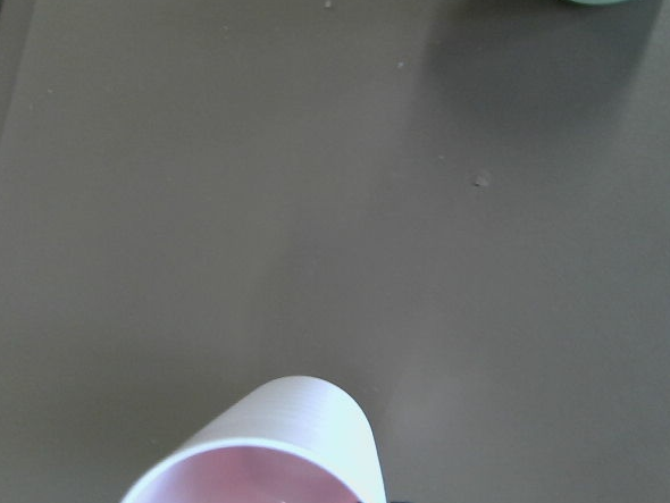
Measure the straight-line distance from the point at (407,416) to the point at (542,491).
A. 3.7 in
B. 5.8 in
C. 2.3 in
C

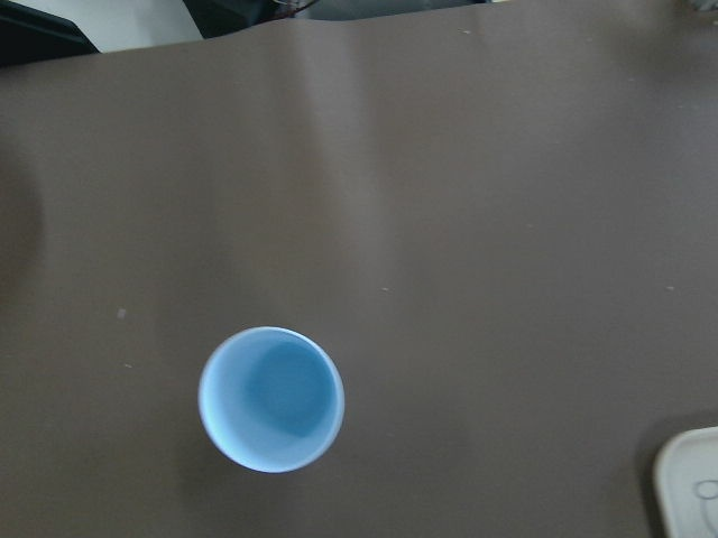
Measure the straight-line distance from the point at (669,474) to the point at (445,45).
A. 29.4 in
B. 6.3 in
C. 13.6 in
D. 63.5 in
C

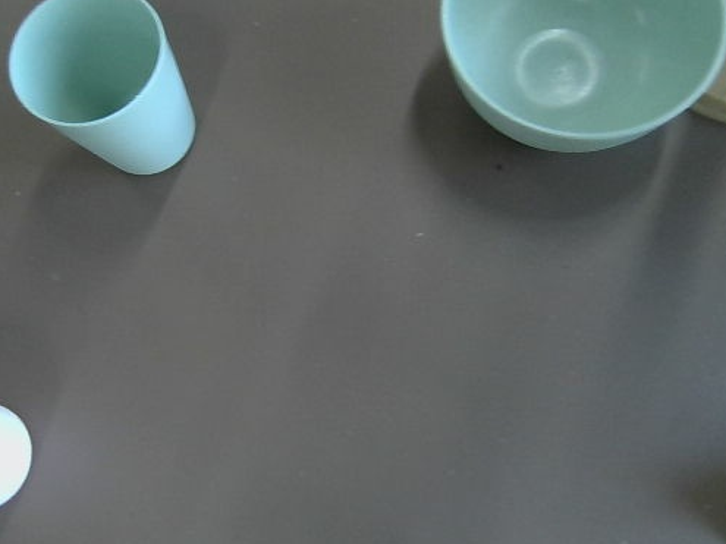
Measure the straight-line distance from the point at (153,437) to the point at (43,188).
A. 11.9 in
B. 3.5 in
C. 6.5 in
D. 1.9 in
C

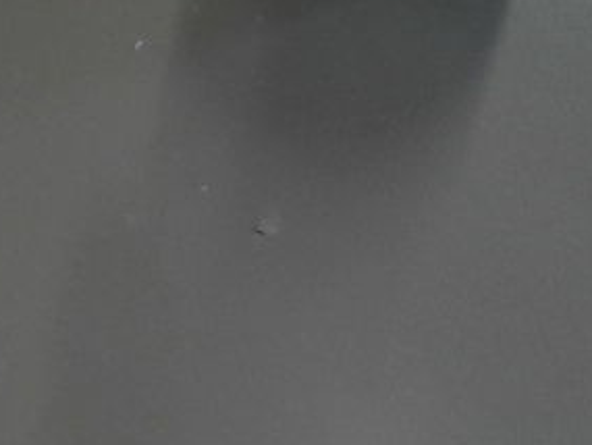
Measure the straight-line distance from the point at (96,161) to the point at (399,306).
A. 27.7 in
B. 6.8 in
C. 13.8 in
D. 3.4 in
D

